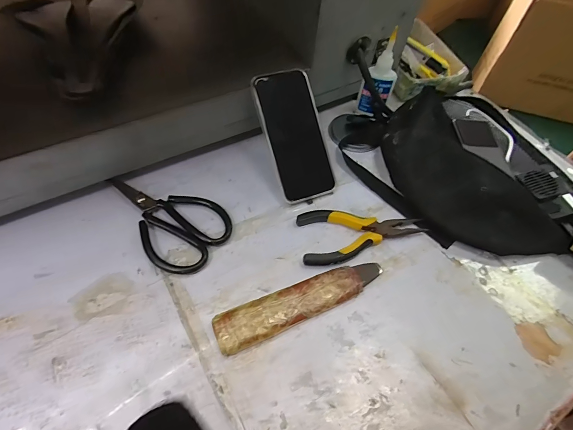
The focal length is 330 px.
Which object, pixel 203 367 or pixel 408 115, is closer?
pixel 203 367

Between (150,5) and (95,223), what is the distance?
35.6cm

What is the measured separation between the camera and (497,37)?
184.2 centimetres

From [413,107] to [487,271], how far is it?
9.29 inches

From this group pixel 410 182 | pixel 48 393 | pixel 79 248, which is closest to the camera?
pixel 48 393

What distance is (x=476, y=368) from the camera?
0.33 meters

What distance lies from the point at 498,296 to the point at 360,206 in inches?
7.37

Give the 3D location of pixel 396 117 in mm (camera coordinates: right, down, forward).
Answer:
(160, -142, 479)

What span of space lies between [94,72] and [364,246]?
0.38 metres

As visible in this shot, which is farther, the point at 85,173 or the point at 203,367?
the point at 85,173

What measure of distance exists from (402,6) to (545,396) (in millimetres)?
495

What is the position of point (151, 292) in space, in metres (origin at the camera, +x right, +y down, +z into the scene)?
(-0.144, 0.083, 0.351)

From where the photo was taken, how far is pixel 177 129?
430mm

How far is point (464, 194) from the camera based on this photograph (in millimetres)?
412

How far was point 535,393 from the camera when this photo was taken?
0.32 m

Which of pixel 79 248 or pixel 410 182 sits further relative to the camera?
pixel 410 182

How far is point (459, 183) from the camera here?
41.3 cm

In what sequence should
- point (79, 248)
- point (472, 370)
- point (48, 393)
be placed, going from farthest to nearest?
point (79, 248), point (472, 370), point (48, 393)

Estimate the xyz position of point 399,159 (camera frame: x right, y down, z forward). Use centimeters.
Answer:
(14.8, -7.3, 43.3)

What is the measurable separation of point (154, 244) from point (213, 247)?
6.9 centimetres

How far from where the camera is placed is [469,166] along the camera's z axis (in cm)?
41.2

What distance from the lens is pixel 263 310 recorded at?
33.1 cm

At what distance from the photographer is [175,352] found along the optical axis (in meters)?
0.32
